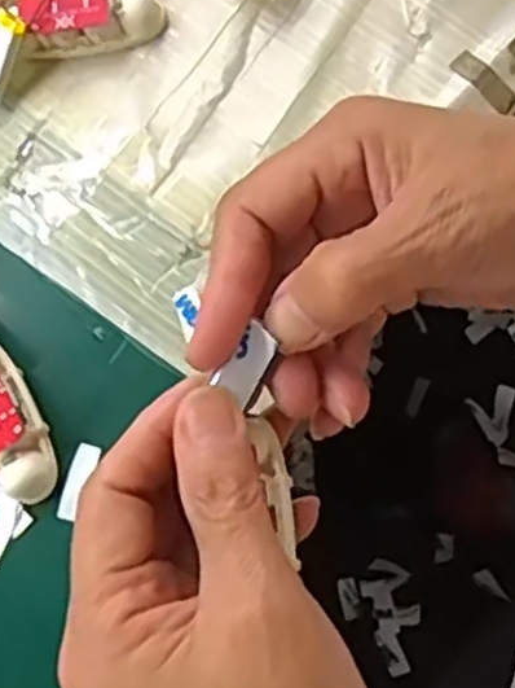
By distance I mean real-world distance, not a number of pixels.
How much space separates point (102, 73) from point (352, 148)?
15.3 cm

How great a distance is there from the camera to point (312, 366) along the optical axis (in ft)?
0.842

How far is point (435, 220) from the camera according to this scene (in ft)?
0.757

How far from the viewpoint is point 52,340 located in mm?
350

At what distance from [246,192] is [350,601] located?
314mm

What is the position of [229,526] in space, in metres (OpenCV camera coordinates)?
(-0.007, 0.045, 0.231)

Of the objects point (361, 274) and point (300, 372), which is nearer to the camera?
point (361, 274)

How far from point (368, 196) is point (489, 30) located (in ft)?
0.435

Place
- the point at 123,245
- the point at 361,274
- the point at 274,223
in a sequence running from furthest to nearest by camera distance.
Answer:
the point at 123,245, the point at 274,223, the point at 361,274

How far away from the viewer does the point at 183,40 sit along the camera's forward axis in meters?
0.359

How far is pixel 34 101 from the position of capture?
363 millimetres

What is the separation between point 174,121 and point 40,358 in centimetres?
10.5

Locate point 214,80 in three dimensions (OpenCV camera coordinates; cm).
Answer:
(-1.7, -10.4, 35.4)

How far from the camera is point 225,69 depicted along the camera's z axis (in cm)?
35.4

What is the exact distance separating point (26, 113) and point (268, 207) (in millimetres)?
158

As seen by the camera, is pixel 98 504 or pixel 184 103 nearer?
pixel 98 504

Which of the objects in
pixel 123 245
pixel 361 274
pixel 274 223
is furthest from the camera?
pixel 123 245

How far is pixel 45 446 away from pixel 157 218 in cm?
9.4

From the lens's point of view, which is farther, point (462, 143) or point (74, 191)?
point (74, 191)

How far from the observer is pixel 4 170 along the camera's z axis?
1.179 feet

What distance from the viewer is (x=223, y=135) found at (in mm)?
350

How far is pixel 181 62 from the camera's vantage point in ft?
1.169

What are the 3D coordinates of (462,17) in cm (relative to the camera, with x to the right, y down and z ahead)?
(8.0, -12.8, 34.3)
